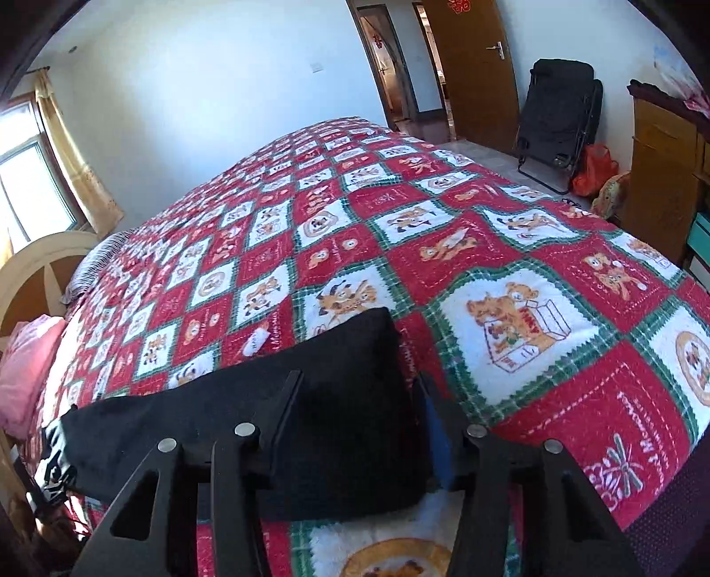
Q1. Along the viewing direction, how far away is point 431,304 in millimeters? Roughly is fine.
A1. 164 mm

Q2. How far off is point 545,375 from whoever took this picture in millimeters? Roughly is fine.
A2. 96 mm

Q3. Which is the more distant of point 533,126 and point 401,311?
A3. Point 533,126

Q4. Depth check: is point 238,397 in front of point 453,217 from the camera's point of view?
A4. Yes

Q5. Estimate the camera's range to point 528,199. (Unit: millimeters) Roughly is fine.
A5. 268 mm

Q6. how far is it point 545,375 to point 401,311
(Unit: millimeters) Roughly is fine.
A6. 99 mm

